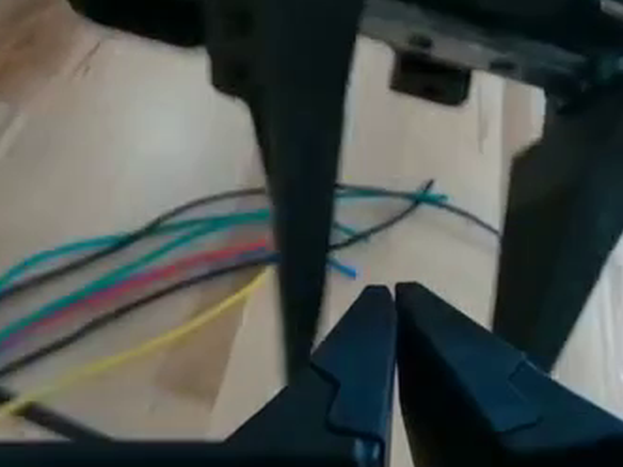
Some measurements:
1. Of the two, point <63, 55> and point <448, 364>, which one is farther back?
Of the pair point <63, 55> and point <448, 364>, the one farther out is point <63, 55>.
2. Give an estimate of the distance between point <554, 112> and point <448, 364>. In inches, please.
From point <554, 112> to point <448, 364> it is 3.5 in.
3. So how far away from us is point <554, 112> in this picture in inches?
In camera coordinates, point <554, 112> has a depth of 5.5 in.
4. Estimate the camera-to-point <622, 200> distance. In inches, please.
Point <622, 200> has a depth from the camera of 4.3 in.
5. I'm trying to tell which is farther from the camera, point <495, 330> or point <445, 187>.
Between point <495, 330> and point <445, 187>, the more distant from the lens is point <445, 187>.
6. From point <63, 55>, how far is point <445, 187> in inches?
A string stretched from point <63, 55> to point <445, 187> would measure 6.1 in.
